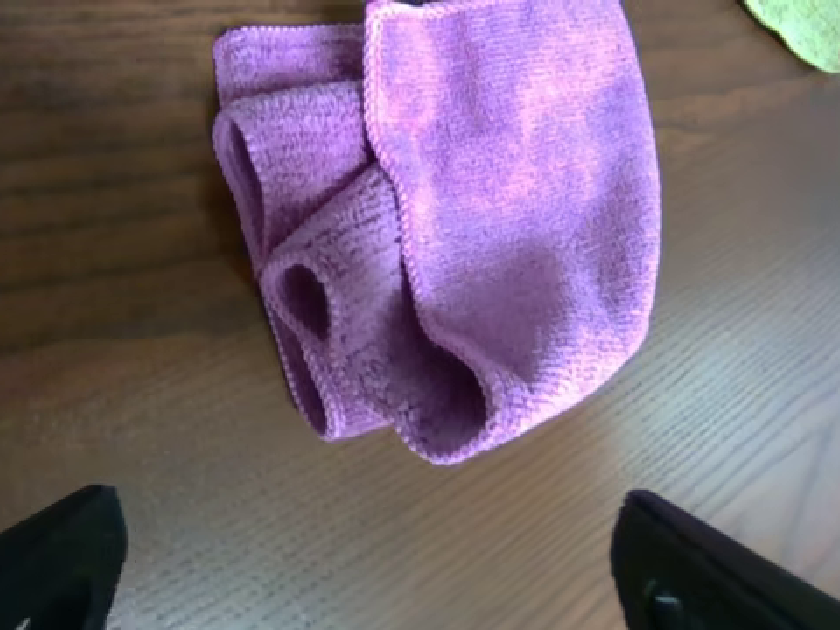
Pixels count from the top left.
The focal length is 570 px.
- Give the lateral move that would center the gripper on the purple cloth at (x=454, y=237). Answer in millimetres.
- 28 millimetres to the right.
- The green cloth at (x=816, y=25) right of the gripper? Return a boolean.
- True
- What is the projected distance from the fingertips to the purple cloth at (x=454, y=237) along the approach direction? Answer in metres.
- Around 0.096 metres.
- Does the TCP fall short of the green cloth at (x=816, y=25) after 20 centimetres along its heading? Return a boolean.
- True
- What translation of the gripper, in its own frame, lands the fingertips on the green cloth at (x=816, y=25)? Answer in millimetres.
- 281 millimetres to the right, 80 millimetres up, 323 millimetres forward.
